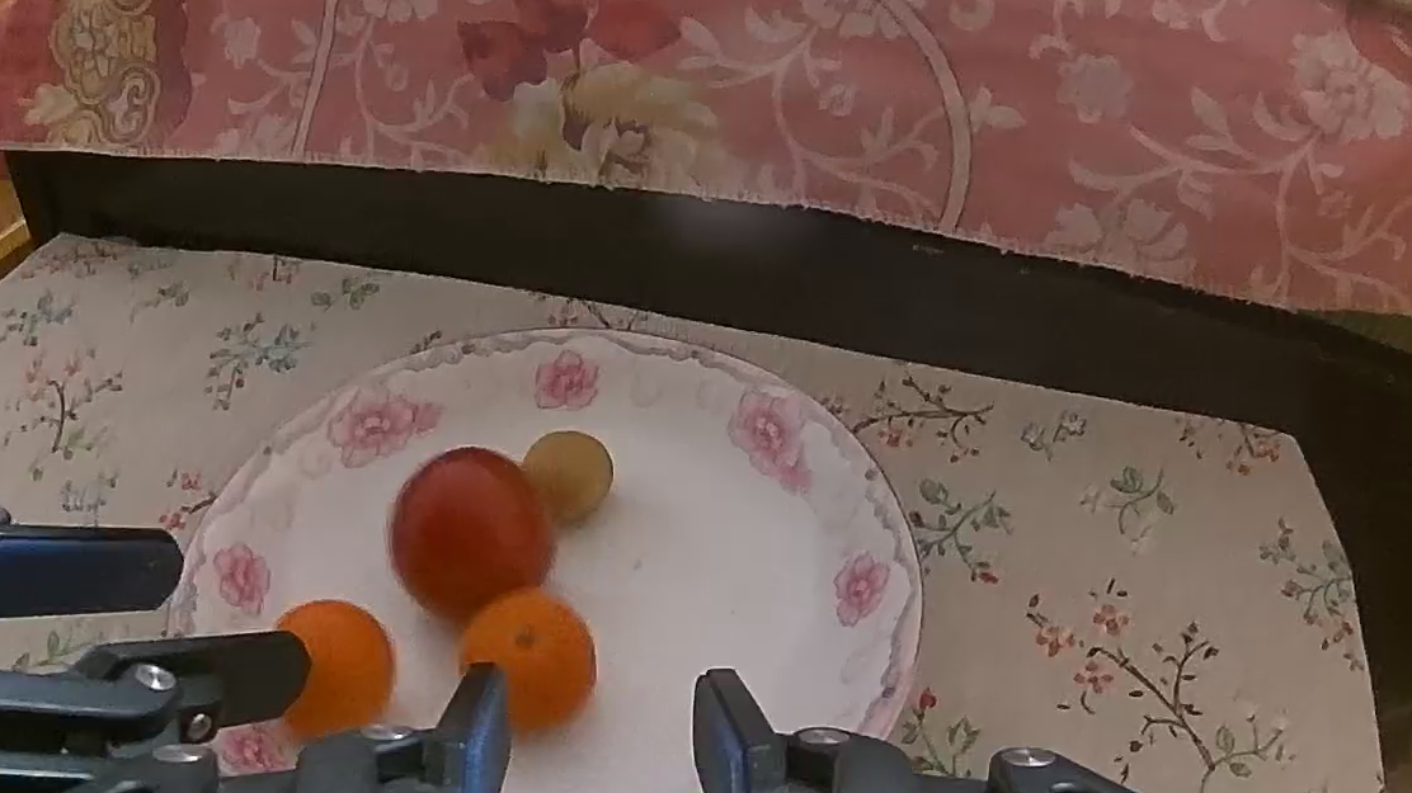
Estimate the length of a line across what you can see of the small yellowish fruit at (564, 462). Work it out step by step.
Actual size ≈ 2.5 cm
Opposite edges: (547, 434), (596, 511)
Size in pixels = sqrt((596 - 547)^2 + (511 - 434)^2) = 91 px
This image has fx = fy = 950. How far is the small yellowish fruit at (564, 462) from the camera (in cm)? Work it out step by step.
Distance from the camera = focal length * actual size / size in pixels = 950 * 2.5 / 91 = 26.1 cm
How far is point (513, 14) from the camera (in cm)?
30.0
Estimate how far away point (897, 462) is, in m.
0.283
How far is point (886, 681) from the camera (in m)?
0.191
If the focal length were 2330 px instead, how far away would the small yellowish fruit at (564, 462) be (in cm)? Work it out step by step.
Distance from the camera = focal length * actual size / size in pixels = 2330 * 2.5 / 91 = 64.0 cm
